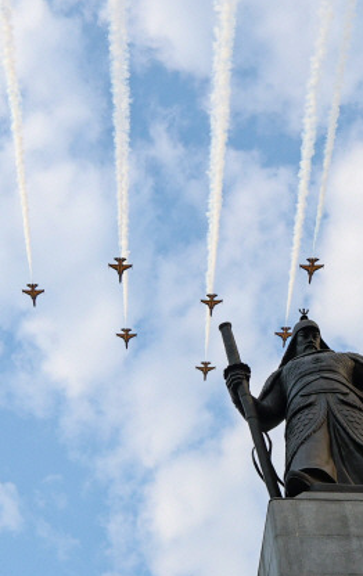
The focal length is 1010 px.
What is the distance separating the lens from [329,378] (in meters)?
15.5

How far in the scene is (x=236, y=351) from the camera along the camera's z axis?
655 inches

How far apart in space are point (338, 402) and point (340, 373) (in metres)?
0.93

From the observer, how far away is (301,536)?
1189 cm

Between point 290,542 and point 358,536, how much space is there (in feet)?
2.71

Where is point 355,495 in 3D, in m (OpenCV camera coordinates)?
(2.27, 2.71, 12.91)

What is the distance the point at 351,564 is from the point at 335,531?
0.53 m

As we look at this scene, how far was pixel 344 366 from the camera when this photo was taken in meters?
16.1

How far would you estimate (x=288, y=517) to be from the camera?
39.9 ft

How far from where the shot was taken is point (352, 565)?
11.5 meters

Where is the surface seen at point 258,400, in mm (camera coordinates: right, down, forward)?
(1257, 1855, 16332)

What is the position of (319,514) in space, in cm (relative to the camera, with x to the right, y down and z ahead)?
(170, 280, 1218)

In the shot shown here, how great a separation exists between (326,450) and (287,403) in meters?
1.82

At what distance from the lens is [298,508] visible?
12266mm

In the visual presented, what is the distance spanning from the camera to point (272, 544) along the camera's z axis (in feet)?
39.4

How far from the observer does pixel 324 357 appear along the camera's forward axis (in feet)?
52.6
